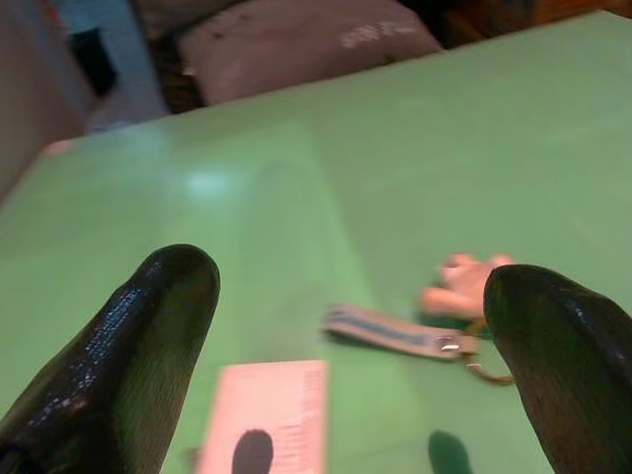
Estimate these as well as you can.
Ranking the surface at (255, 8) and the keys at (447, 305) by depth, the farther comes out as the surface at (255, 8).
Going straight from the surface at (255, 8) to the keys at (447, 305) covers 764 millimetres.
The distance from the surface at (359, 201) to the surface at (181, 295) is 251 millimetres.
